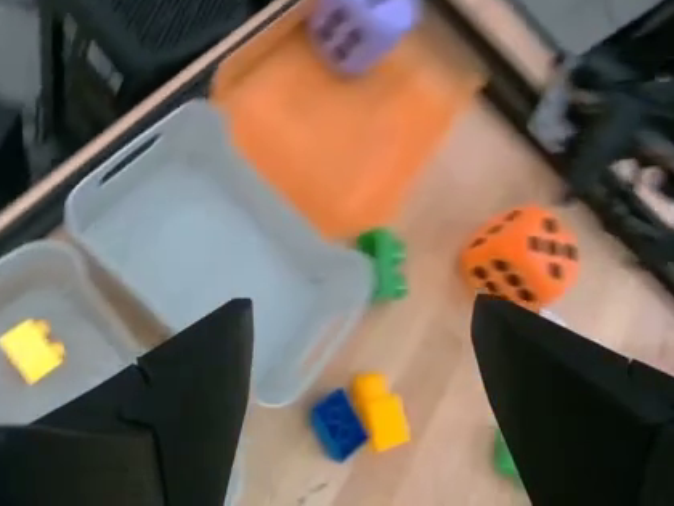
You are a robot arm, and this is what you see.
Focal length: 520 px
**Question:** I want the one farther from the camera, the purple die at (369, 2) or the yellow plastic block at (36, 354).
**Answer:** The purple die.

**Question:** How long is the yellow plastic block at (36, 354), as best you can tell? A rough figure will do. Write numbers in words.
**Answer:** Three centimetres.

